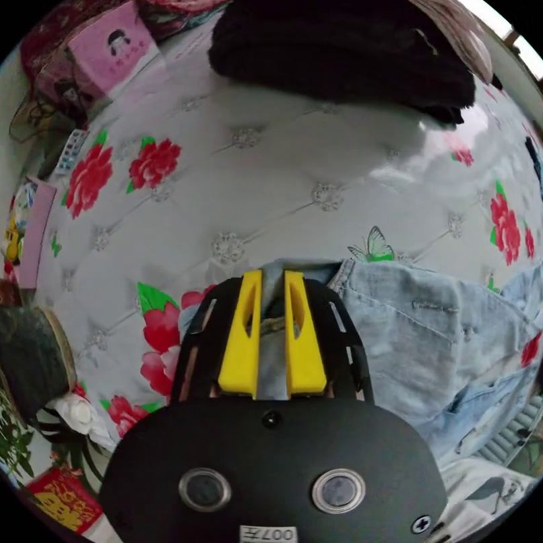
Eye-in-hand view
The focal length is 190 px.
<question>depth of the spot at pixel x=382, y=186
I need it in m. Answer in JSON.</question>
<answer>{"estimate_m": 0.20}</answer>
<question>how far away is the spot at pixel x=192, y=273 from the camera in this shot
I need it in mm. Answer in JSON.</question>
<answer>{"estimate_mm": 198}</answer>
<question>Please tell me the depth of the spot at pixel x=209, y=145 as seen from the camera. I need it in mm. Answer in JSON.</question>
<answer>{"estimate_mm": 204}</answer>
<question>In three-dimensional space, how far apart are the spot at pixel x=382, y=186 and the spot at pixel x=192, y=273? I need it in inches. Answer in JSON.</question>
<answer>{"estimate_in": 10}</answer>
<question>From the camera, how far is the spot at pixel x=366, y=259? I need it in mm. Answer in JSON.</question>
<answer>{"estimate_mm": 194}</answer>
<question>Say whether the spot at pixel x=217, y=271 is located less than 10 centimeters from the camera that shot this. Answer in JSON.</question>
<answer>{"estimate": false}</answer>
